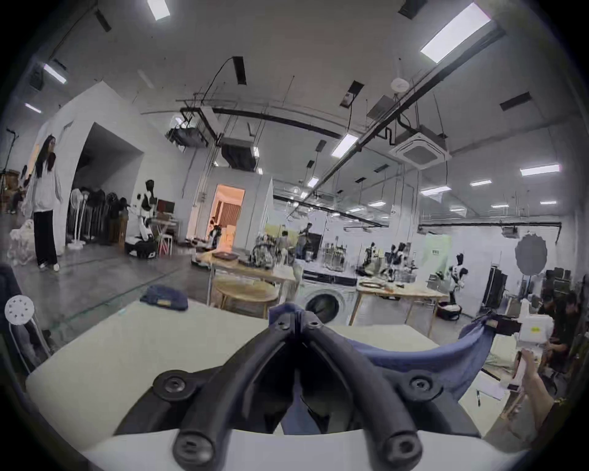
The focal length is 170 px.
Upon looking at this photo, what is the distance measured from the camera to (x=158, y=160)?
378.8cm

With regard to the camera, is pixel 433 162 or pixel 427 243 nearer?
pixel 433 162

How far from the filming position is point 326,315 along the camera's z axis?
168.1 centimetres

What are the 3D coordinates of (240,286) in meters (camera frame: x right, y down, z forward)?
(-0.617, 0.579, 1.892)

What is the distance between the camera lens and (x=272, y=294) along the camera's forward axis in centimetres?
189.7

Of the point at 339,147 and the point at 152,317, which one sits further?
the point at 339,147

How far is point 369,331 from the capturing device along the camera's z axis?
1.08 meters

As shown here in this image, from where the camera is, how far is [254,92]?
4.34 meters

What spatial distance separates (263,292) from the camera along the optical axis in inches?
74.14

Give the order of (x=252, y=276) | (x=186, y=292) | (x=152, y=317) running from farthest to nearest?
(x=186, y=292)
(x=252, y=276)
(x=152, y=317)

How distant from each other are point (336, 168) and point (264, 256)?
16.563 ft

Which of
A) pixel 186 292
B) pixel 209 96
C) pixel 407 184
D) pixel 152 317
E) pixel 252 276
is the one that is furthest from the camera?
pixel 407 184

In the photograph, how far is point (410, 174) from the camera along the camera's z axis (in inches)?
248.98

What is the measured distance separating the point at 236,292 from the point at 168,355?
49.03 inches

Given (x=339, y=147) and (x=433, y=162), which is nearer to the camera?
(x=433, y=162)

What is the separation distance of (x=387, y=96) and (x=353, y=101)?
1077 millimetres

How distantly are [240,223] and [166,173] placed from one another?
3176 mm

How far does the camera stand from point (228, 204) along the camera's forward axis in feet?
20.73

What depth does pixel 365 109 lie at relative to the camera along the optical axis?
419.0 centimetres

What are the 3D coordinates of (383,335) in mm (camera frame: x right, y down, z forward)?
(647, 722, 1037)

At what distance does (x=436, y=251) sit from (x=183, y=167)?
29.157 ft

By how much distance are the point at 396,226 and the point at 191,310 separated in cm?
743.0

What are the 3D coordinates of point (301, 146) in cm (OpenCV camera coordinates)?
(29.6, -423.2, 758.0)
